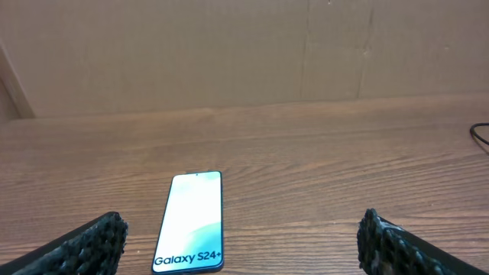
* **vertical aim offset for the phone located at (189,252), gripper frame:** 6.2 in down.
* **forward reach from the fingertips to the phone:** 4.5 in.
* **the phone lateral position vs fingertips:** 2.4 in left.
